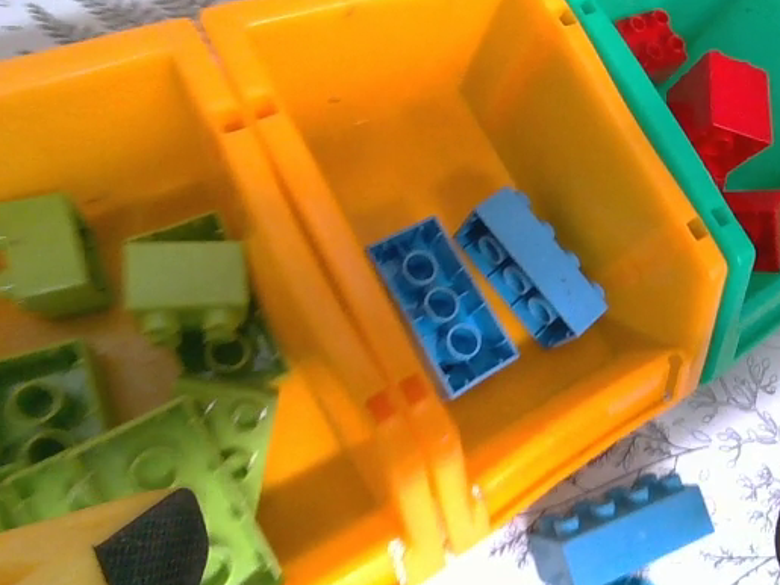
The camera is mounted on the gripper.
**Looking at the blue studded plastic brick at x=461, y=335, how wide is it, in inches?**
1.1 inches

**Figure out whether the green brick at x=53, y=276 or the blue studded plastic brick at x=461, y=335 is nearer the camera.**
The green brick

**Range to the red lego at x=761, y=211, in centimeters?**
25.0 centimeters

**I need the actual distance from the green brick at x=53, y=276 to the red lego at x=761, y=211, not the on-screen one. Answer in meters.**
0.262 meters

